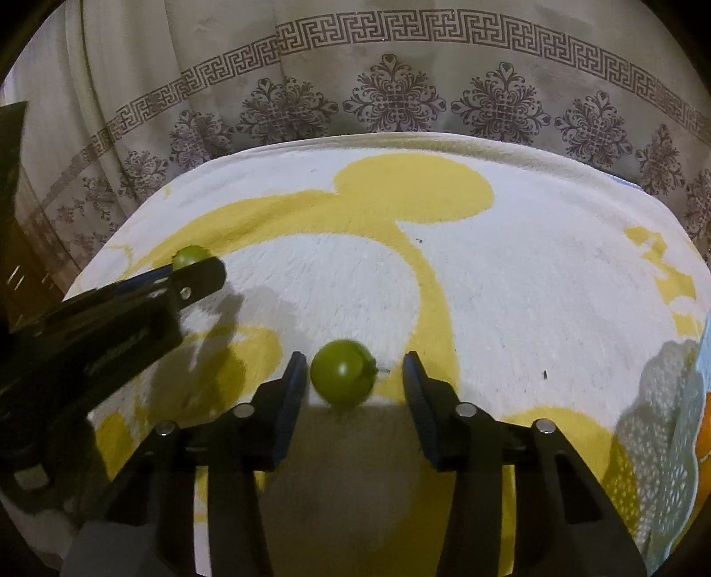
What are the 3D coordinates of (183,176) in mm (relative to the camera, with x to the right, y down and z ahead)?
(-270, -183, 347)

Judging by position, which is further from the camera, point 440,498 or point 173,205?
point 173,205

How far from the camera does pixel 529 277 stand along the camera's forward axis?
144 millimetres

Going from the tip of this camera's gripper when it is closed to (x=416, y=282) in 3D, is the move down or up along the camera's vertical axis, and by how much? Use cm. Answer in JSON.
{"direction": "up", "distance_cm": 4.2}

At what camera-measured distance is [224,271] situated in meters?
0.14

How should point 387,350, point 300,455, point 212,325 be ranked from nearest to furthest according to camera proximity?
point 300,455
point 387,350
point 212,325

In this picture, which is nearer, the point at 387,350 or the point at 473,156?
the point at 387,350

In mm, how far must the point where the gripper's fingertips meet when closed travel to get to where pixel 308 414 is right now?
33

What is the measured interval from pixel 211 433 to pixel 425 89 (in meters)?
0.41

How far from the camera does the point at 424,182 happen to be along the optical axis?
22.9cm

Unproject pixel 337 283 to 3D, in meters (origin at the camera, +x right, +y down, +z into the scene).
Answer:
(-0.009, -0.005, 0.166)

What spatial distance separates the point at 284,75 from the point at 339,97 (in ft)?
0.32

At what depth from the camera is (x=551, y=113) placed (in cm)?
24.2

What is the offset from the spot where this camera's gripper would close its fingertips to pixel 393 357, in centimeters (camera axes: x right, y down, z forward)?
(1.9, -0.4, 0.3)

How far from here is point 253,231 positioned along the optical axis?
211 millimetres

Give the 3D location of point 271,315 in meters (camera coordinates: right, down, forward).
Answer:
(-0.049, 0.015, 0.160)

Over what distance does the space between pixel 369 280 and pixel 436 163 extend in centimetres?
17.3

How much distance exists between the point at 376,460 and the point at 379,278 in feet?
0.34

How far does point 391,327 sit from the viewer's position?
0.468ft

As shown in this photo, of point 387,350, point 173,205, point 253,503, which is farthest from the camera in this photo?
point 173,205

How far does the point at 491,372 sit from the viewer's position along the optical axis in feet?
0.38

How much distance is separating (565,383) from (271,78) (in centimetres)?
48.1

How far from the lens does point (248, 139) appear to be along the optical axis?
1.319 feet

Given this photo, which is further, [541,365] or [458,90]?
[458,90]

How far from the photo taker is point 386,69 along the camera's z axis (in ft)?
0.90

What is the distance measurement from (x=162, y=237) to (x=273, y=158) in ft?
0.54

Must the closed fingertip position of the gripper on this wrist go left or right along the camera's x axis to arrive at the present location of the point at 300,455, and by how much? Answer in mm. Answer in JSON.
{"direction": "left", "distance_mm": 25}
